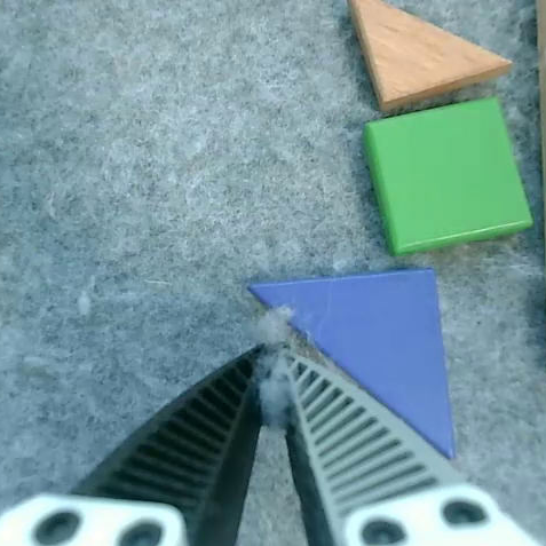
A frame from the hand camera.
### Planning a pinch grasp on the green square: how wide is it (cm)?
3.5

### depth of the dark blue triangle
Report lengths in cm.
12.6

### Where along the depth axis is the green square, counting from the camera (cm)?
13.0

